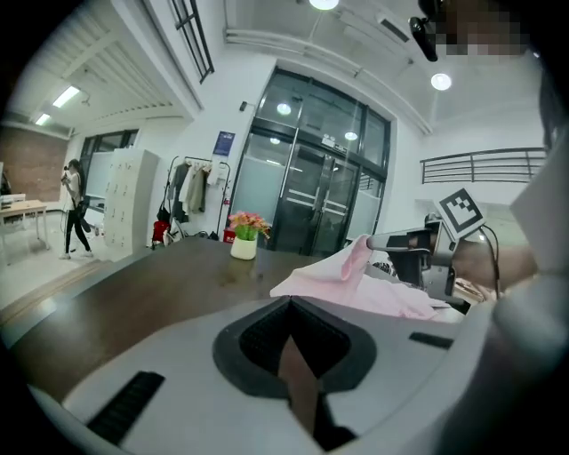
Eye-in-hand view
How much greater is the camera distance to pixel 309,213 than to pixel 353,264 in m?
Answer: 2.58
Tell me how far into the scene pixel 181,299 sits, measured from the camera. (in m)
Answer: 0.22
Now find how far pixel 353,264 is from pixel 192,307. (in m)
Answer: 0.32
Less than 1.5 metres from the camera: is that where pixel 367,211 is? True or false?
Answer: false
How far does the camera sit from pixel 198,133 in m?
Answer: 1.86
What is the distance between the camera and pixel 345,209 in m?
Answer: 2.94
